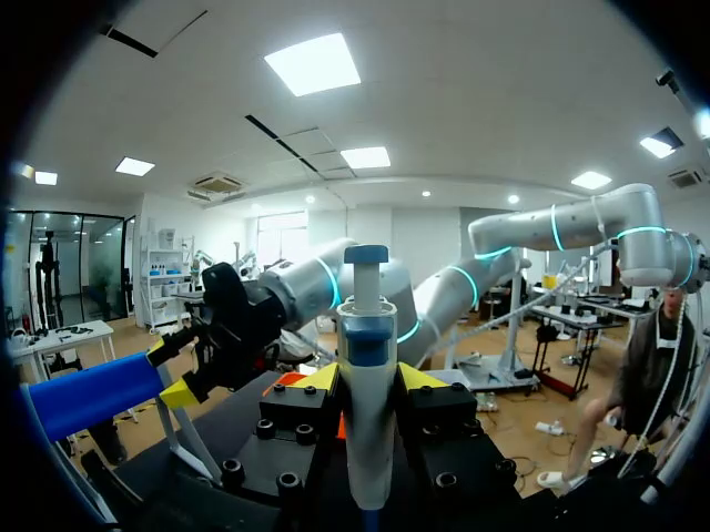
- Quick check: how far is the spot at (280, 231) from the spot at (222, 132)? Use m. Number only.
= 3.95
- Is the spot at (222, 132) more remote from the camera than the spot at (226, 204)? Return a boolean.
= False
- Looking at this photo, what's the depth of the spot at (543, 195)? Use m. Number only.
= 3.38
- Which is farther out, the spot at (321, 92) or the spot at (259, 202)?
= spot at (259, 202)
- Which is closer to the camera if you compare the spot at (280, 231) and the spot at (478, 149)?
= spot at (478, 149)
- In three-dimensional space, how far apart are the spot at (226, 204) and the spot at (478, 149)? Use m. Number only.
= 4.76
